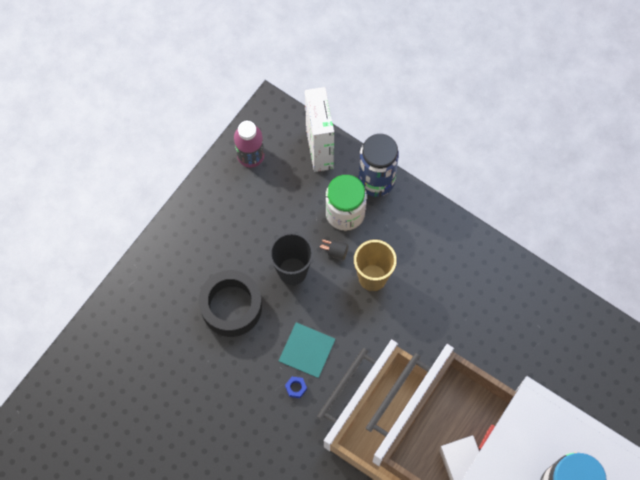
(1) Can you estimate how far the nut at <300, 392> is from the charger at <336, 249>?
[A] 0.54 meters
[B] 1.14 meters
[C] 0.26 meters
Solution: C
(2) What's the range from the camera to the box at <319, 129>?
[A] 4.36 meters
[B] 2.03 meters
Solution: B
(3) Can you tell how far pixel <376, 470> is from the camera?
[A] 1.93 meters
[B] 3.59 meters
[C] 6.68 meters
[D] 12.41 meters
Solution: A
(4) From the camera, how far is the nut at <300, 392>?
[A] 2.03 meters
[B] 6.27 meters
[C] 2.96 meters
[D] 4.31 meters
Solution: A
(5) depth of the jar at <378, 164>
[A] 2.03 meters
[B] 3.93 meters
Solution: A
(6) So how far away from us is the charger at <336, 249> in this picture?
[A] 2.10 meters
[B] 8.18 meters
[C] 1.06 meters
[D] 4.14 meters
Solution: A
(7) Now determine: pixel <543, 325> or pixel <283, 47>, which is farther from the camera?
[A] pixel <543, 325>
[B] pixel <283, 47>
Solution: B
